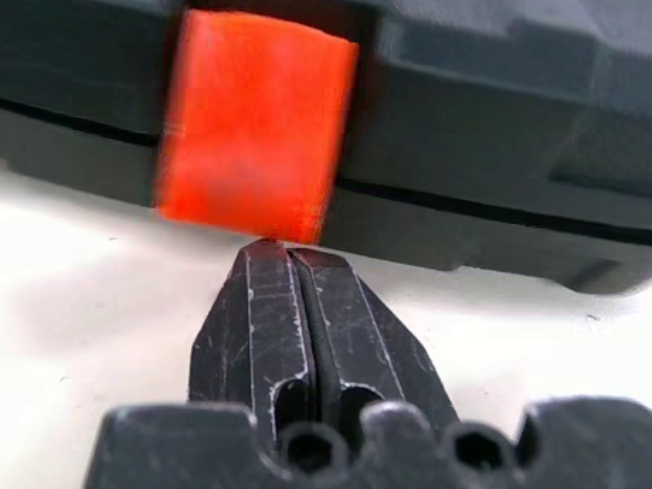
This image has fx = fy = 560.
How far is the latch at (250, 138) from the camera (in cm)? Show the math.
Real span ≈ 3.7 cm
Edges: (234, 231), (273, 17)
Span in the image = sqrt((273 - 234)^2 + (231 - 17)^2) = 218 px
Depth = focal length * real span / span in the image = 560 * 3.7 / 218 = 9.5 cm
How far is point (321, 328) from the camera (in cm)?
6.8
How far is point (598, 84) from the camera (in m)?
0.09
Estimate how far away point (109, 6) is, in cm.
8.9
